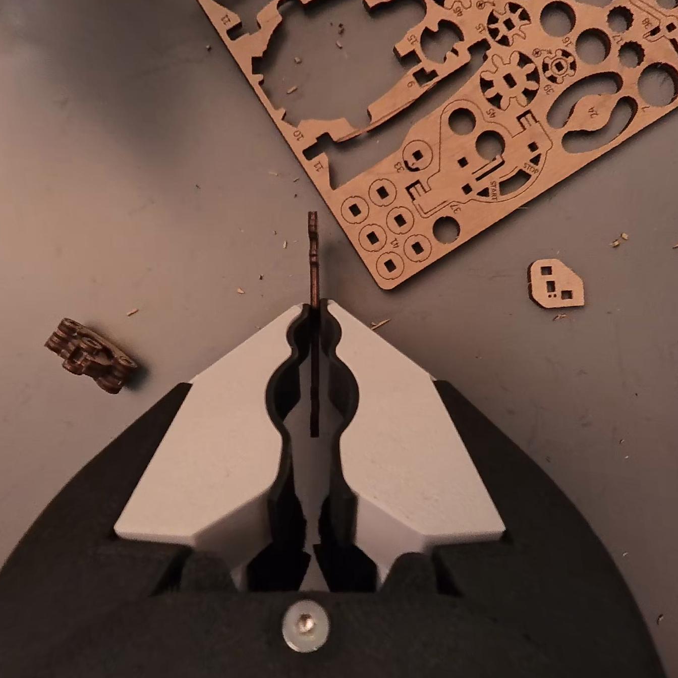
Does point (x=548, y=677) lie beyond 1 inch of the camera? yes
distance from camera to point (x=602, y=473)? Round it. about 16 centimeters
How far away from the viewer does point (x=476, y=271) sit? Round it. about 16 centimeters
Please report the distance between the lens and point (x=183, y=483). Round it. about 7 centimeters
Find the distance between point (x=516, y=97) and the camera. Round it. about 16 centimeters
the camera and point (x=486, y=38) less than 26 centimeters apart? yes
